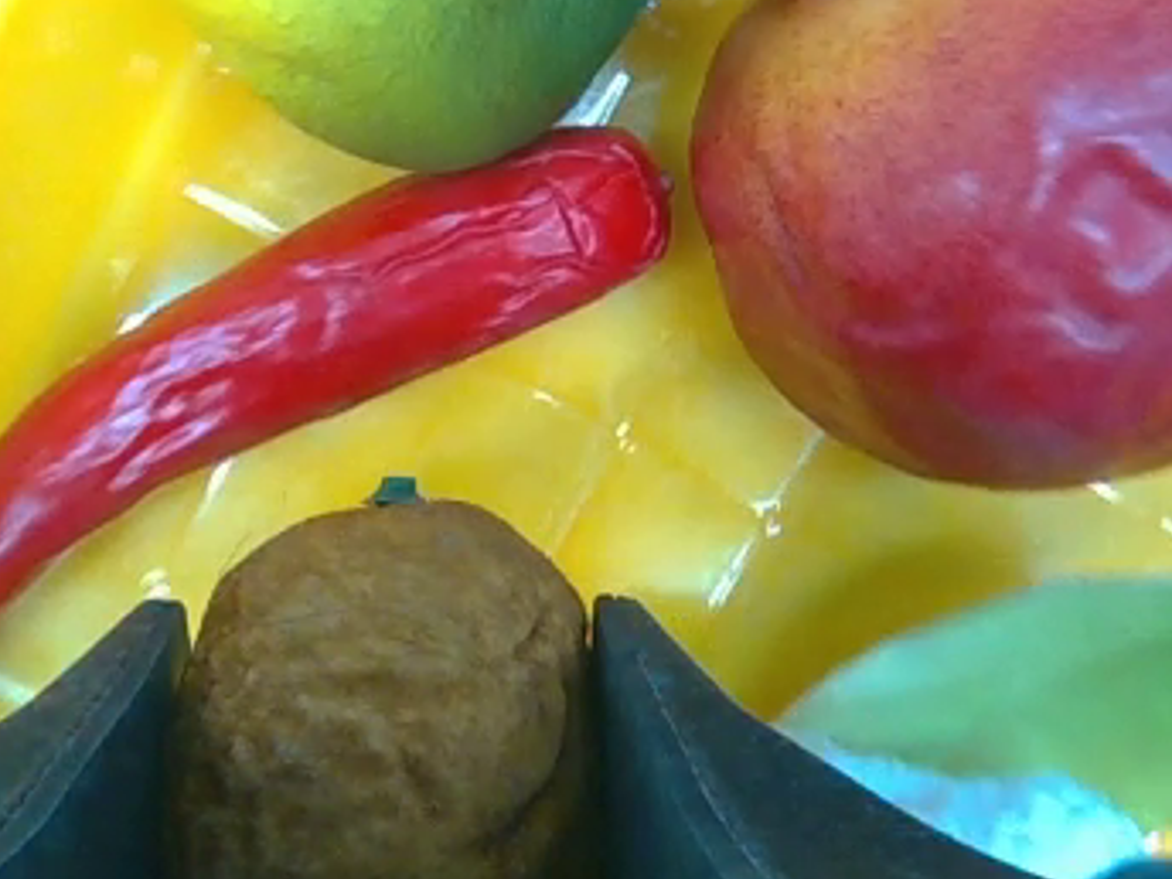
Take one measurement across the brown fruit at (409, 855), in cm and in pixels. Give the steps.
Actual span ≈ 3.9 cm
Opposite edges: (165, 855), (597, 855)
Span in pixels = 597 - 165 = 432 px
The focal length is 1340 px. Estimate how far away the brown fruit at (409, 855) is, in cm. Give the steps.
Distance = focal length × actual span / span in pixels = 1340 × 3.9 / 432 = 12.1 cm
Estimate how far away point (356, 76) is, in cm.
14.3
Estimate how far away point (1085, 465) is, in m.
0.143
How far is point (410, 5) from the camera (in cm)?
13.5
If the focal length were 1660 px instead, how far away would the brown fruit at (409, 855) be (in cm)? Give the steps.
Distance = focal length × actual span / span in pixels = 1660 × 3.9 / 432 = 15.0 cm
